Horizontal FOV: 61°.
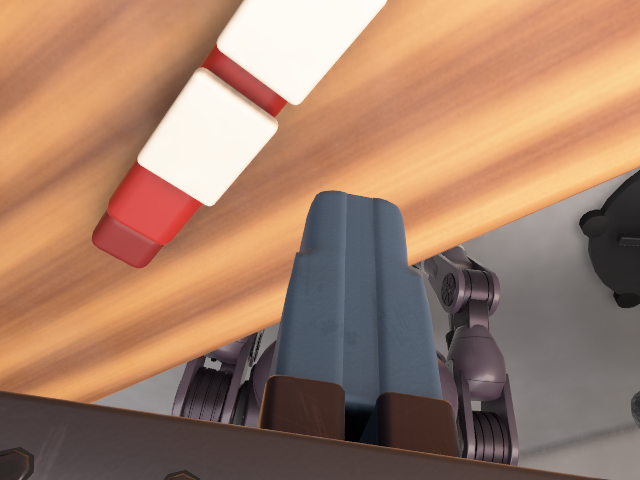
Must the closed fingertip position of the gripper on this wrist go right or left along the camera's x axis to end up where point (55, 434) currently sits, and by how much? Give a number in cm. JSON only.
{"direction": "left", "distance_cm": 3.5}

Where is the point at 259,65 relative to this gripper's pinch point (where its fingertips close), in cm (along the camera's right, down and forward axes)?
(-2.6, -6.4, 5.6)

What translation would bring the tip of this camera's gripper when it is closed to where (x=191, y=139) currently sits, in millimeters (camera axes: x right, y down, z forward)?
(-54, -42, 76)

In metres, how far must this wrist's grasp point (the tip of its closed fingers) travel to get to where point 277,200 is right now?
0.134

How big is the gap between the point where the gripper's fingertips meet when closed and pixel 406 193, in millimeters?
130

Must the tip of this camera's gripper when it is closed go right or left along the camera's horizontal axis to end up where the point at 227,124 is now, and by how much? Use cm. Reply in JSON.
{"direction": "left", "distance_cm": 4.0}

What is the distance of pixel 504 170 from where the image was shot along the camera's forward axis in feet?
0.799

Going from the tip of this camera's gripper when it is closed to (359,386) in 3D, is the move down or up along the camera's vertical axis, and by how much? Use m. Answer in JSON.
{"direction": "down", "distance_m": 0.018}

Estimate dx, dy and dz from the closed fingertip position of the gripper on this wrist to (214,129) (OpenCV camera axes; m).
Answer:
(-0.045, -0.045, 0.072)

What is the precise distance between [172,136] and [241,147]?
2.6cm

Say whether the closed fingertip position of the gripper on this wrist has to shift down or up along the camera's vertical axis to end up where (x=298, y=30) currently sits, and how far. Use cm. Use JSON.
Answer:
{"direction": "up", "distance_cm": 7.3}

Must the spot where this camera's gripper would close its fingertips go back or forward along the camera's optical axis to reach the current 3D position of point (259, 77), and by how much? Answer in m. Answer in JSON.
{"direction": "forward", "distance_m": 0.059}

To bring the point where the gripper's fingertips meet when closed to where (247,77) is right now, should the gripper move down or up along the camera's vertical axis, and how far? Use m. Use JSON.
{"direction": "up", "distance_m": 0.063}

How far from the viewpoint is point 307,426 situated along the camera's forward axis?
73 mm

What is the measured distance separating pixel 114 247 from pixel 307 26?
0.463 feet

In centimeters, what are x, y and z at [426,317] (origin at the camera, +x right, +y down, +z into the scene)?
(1.8, 1.3, 9.4)

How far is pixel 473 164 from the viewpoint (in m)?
0.242

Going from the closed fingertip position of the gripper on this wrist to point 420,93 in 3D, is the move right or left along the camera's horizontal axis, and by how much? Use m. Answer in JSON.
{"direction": "right", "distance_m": 0.036}

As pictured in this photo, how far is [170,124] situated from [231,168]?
0.092 feet

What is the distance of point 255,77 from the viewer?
0.627 ft
